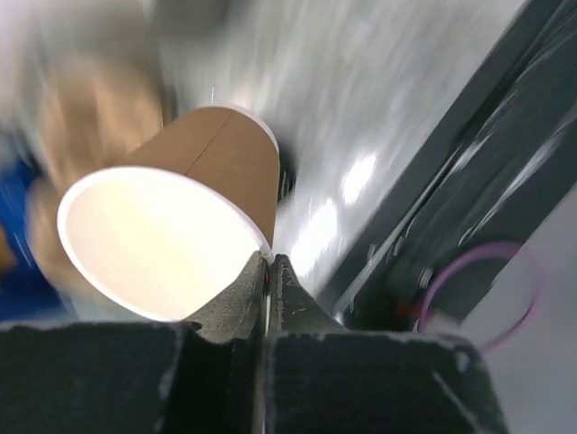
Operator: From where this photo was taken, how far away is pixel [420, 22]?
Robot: roughly 0.33 m
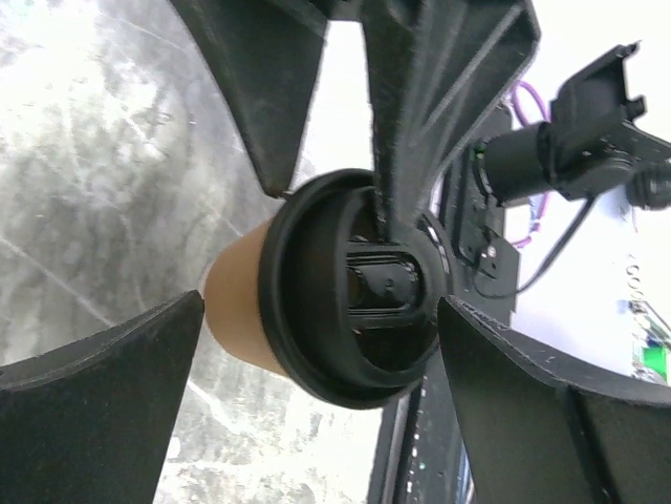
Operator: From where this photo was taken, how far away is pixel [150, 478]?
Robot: roughly 0.11 m
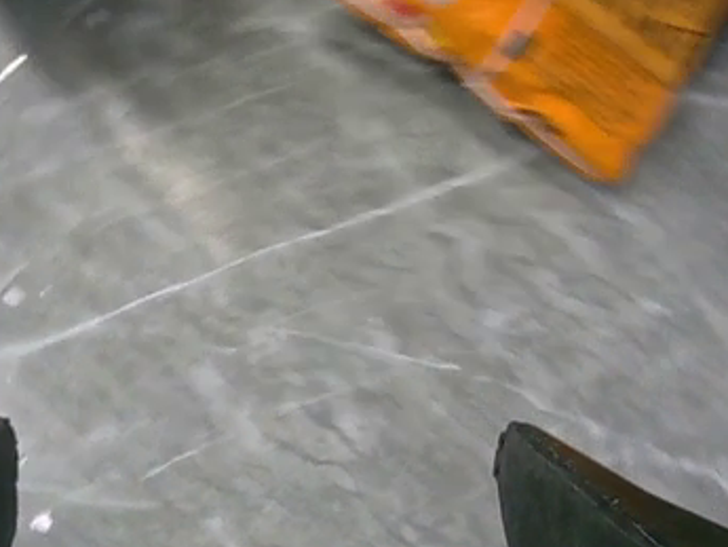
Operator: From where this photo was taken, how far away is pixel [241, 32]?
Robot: roughly 0.42 m
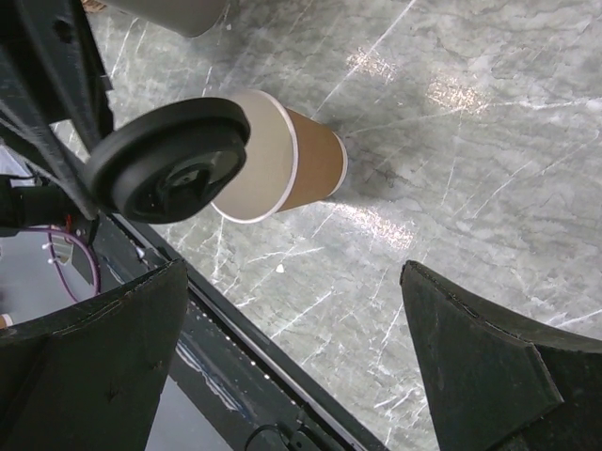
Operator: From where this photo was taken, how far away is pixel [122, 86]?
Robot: roughly 0.48 m
